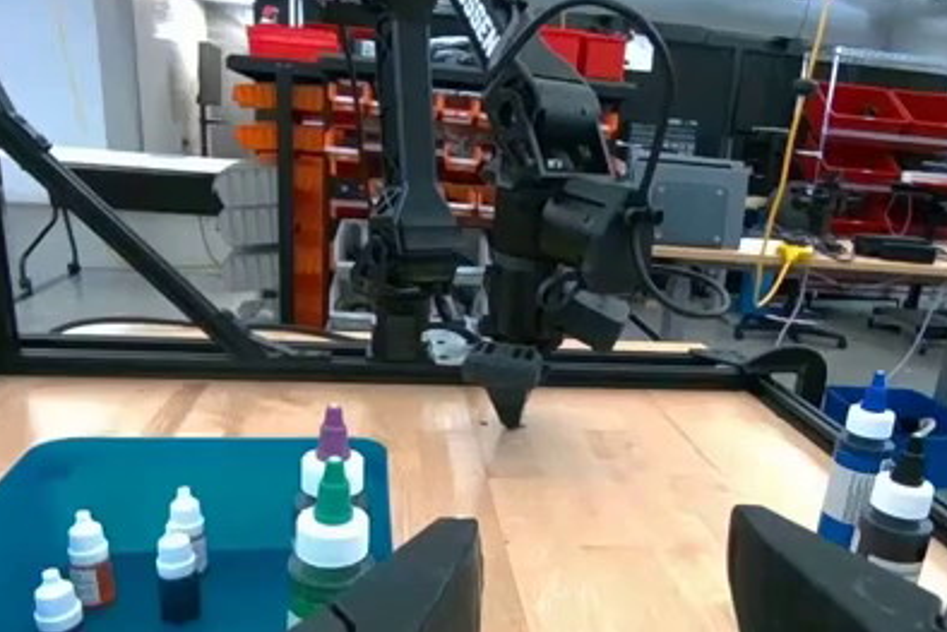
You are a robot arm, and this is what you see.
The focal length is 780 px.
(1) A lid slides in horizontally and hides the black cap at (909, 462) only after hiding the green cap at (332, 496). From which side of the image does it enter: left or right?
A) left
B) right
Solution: A)
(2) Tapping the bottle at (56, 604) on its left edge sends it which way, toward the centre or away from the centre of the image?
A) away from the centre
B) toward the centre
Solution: B)
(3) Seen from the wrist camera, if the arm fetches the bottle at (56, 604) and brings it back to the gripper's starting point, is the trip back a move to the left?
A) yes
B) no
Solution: B)
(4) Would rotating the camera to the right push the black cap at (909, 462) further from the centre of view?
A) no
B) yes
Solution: A)
